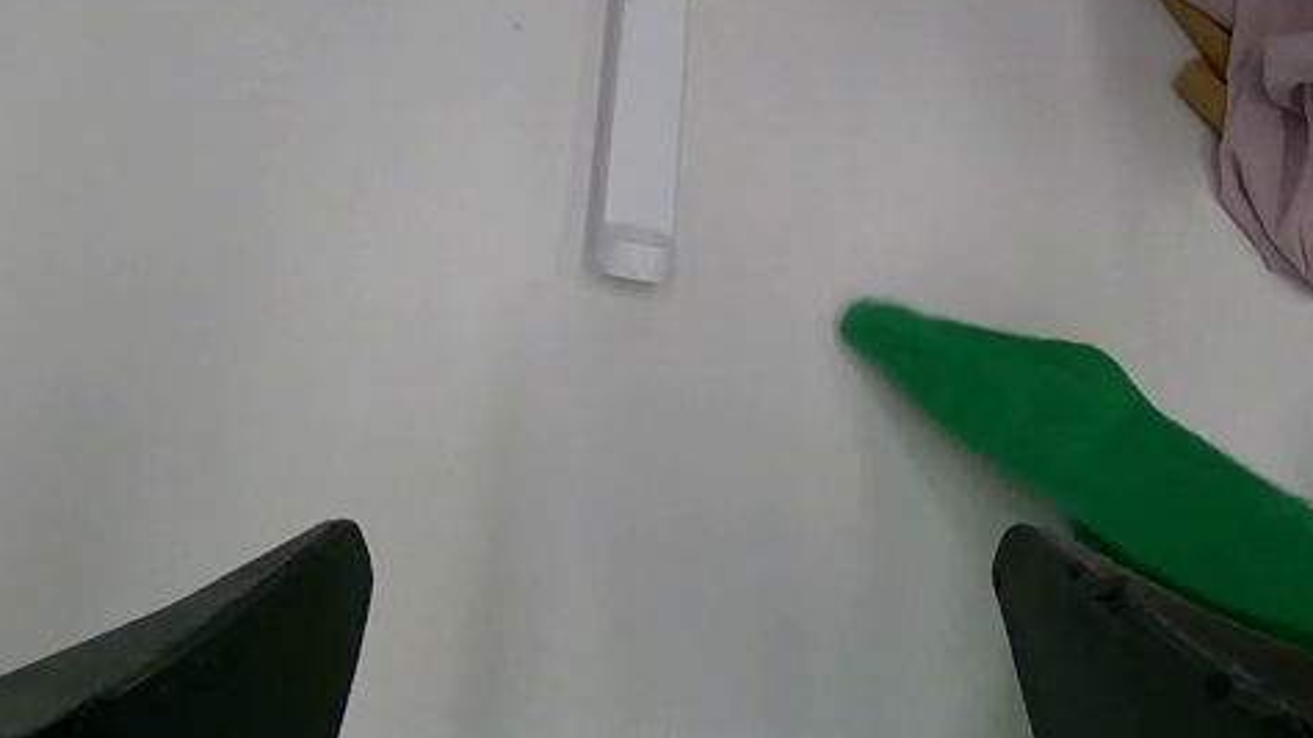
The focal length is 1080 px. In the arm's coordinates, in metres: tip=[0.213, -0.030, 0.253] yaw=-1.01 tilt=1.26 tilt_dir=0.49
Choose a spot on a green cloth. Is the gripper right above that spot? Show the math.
Green cloth: pixel (1049, 410)
Where the gripper would land: (539, 734)
Error right in the picture ≈ 0.187 m
Error up in the picture ≈ 0.125 m
Picture right, in the arm's axes = (cos(yaw), sin(yaw)) = (cos(-1.01), sin(-1.01)) = (0.532, -0.847)
Picture up, in the arm's axes = (-sin(yaw), cos(yaw)) = (0.847, 0.532)
Move = error right × picture right + error up × picture up = 0.187 × (0.532, -0.847) + 0.125 × (0.847, 0.532) = (0.205, -0.092) m
Goal = tip + move = (0.213, -0.030) + (0.205, -0.092) = (0.418, -0.122) m
Length of the move = √(0.205² + (-0.092)²) = 0.225 m
Lined up (within 0.02 m)? 0.225 ≥ 0.02, so no
